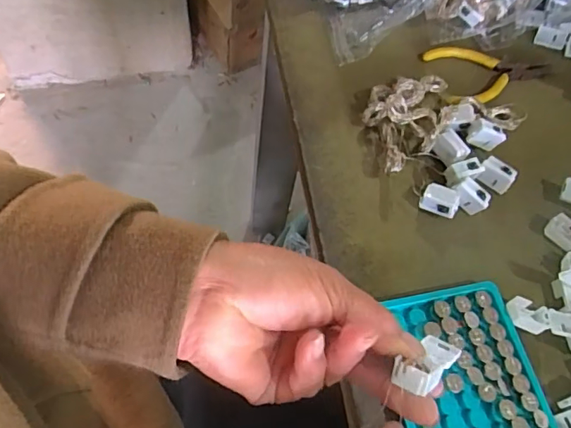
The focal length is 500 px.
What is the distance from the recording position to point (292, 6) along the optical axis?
46.1cm

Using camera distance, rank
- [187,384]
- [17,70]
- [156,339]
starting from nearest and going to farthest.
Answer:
[156,339], [187,384], [17,70]

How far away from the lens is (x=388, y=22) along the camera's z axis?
438mm

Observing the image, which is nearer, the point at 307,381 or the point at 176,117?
the point at 307,381

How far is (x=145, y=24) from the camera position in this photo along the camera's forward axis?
1.12 m

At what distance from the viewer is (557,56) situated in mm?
464

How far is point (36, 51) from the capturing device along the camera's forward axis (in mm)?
1148

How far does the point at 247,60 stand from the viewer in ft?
4.25

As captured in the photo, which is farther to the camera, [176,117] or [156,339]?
[176,117]

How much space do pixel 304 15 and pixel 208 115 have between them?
0.83m

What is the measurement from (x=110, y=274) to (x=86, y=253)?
0.047 ft

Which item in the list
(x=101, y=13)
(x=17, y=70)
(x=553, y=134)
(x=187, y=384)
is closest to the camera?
(x=553, y=134)

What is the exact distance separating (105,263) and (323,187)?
0.20 meters

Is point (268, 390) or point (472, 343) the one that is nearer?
point (268, 390)

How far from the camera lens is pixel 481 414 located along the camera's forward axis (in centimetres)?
30.9

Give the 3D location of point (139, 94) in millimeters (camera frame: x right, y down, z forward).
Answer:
(-372, -305, 1266)

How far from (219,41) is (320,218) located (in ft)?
3.17

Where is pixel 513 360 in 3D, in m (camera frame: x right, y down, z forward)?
(0.148, 0.095, 0.322)

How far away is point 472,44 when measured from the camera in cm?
44.6

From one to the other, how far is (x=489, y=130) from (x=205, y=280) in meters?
0.27

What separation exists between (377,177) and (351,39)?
141 mm

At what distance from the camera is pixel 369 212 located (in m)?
0.38

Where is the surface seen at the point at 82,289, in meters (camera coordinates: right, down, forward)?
(-0.094, 0.035, 0.229)
